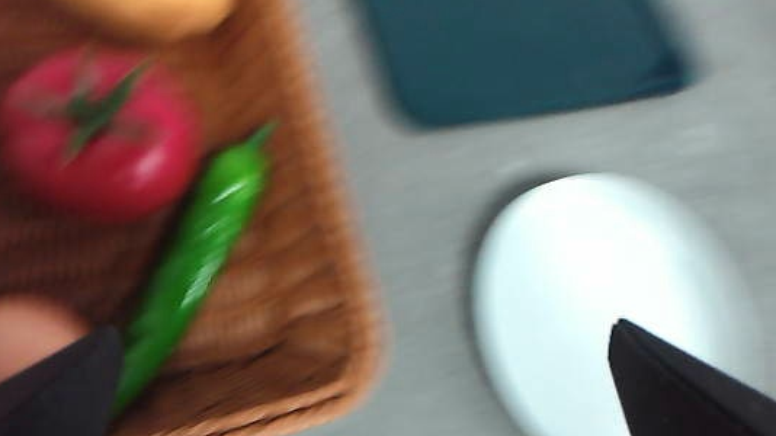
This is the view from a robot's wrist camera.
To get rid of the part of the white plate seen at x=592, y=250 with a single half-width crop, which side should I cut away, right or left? Right
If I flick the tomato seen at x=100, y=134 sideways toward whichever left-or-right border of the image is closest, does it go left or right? Left
